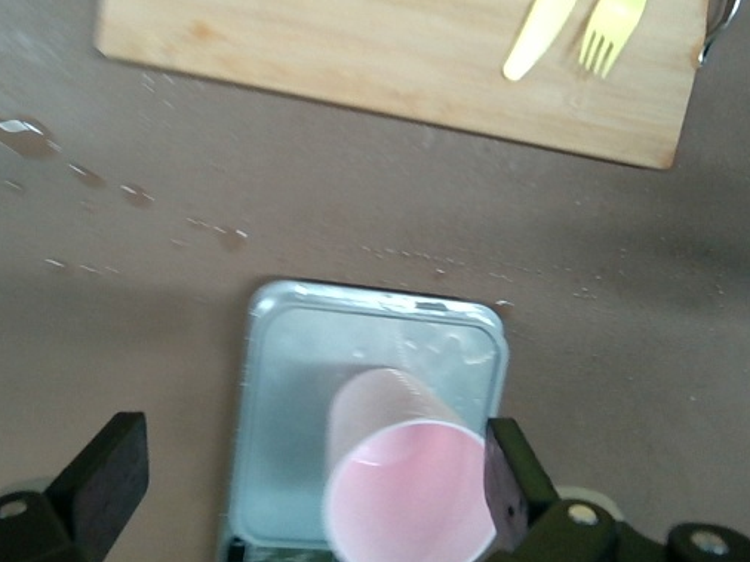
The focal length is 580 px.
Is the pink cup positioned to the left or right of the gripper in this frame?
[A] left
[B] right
B
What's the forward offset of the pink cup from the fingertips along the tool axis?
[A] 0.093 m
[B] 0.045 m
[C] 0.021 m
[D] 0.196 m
A
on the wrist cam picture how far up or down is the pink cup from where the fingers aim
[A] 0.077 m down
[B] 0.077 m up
A
